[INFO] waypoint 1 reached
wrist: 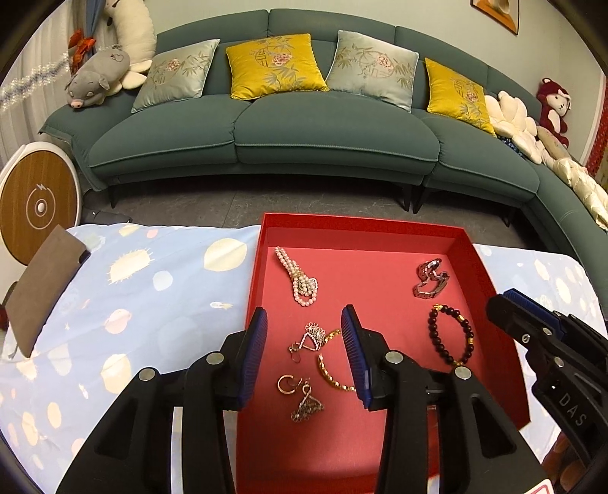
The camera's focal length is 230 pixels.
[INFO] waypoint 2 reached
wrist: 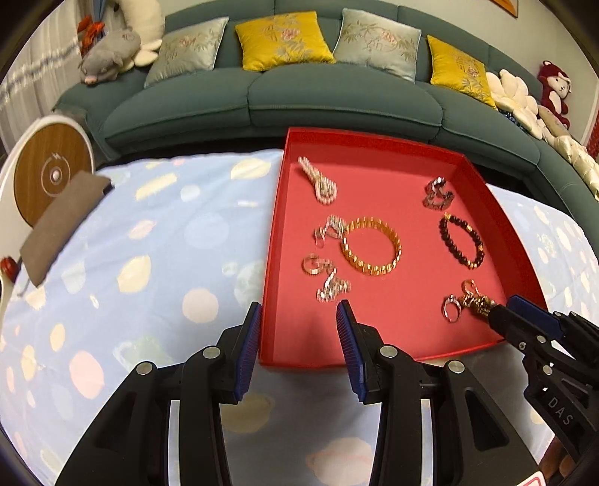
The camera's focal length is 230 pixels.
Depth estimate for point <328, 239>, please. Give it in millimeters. 208
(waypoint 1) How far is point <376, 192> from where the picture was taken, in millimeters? 1033
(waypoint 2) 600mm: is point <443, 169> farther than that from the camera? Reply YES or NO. NO.
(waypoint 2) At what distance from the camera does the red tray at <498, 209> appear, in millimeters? 186
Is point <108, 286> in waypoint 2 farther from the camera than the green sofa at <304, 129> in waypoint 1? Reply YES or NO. NO.
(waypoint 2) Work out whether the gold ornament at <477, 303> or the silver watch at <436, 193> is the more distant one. silver watch
